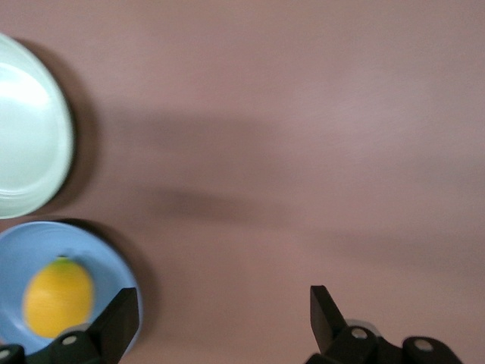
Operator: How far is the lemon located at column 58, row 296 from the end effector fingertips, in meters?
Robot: I'd put it at 0.245 m.
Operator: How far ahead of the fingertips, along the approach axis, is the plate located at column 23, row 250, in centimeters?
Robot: Estimated 18.9 cm.
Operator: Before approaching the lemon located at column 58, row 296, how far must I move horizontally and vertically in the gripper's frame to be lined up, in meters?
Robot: Move 0.186 m left and 0.078 m down.
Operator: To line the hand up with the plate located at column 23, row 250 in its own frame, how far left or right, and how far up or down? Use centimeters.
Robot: Go 25.8 cm left and 4.5 cm down.
